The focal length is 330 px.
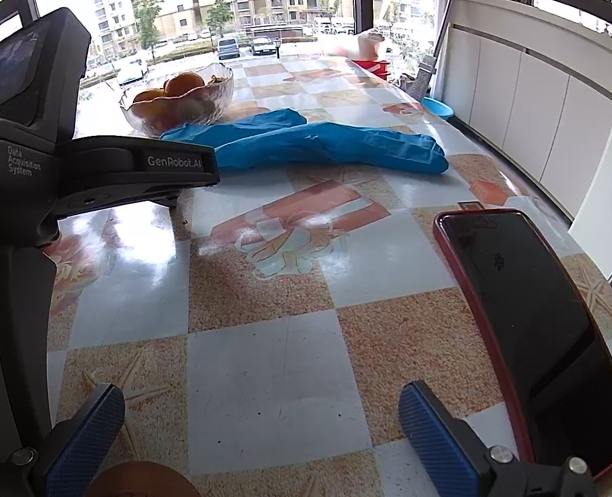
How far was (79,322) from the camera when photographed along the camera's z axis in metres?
0.136

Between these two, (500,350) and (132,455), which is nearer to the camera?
(132,455)

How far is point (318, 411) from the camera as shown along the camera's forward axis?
11.0cm

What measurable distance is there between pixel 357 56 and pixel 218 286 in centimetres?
156.1

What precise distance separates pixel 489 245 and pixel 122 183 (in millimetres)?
178

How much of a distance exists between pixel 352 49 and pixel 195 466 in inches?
64.52

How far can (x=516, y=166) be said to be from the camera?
1318 mm

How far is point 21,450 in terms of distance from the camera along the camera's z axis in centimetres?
4.8

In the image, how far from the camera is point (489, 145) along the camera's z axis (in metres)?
1.469

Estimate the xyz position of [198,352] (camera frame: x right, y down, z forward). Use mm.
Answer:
(-45, 44, 127)

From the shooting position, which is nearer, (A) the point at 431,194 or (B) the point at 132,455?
(B) the point at 132,455

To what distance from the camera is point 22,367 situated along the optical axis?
67 mm

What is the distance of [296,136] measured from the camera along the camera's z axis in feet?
0.745

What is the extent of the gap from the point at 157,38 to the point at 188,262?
379.3cm

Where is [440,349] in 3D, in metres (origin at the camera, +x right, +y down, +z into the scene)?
(0.060, 0.042, 0.129)

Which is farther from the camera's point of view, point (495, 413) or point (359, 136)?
point (359, 136)

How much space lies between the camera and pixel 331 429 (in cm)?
10.4
